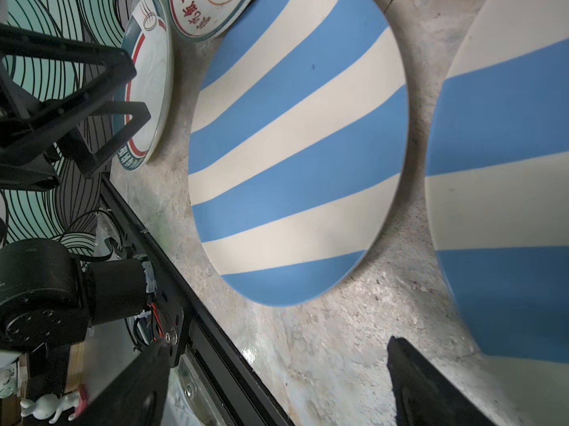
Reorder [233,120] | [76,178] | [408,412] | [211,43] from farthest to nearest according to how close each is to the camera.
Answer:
1. [76,178]
2. [211,43]
3. [233,120]
4. [408,412]

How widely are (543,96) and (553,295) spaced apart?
2.54 inches

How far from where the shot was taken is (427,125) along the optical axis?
0.12m

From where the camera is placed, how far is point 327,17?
15.7cm

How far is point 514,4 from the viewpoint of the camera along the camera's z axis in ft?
0.32

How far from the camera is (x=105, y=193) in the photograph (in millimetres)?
511

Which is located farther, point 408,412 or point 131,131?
point 131,131

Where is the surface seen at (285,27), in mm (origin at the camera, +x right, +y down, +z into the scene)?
(1, -121, 181)

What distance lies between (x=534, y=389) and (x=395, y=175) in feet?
0.28

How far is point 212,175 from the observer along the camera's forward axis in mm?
241

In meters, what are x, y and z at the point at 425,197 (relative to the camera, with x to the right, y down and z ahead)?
(0.059, -0.007, 0.117)

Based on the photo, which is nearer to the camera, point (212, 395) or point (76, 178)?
point (212, 395)

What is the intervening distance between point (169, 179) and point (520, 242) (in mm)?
309

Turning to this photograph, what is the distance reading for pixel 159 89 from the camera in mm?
333

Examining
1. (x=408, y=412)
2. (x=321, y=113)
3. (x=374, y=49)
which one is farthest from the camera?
(x=321, y=113)

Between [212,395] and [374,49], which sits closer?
[374,49]

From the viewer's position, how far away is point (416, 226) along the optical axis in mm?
129

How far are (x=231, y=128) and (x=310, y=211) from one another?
106 millimetres

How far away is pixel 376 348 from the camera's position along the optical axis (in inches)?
5.59

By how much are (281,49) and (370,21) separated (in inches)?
2.83

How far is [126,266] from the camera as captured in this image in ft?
0.99

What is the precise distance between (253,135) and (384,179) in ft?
0.36

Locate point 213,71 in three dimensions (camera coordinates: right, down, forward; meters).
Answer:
(-0.065, -0.121, 0.239)
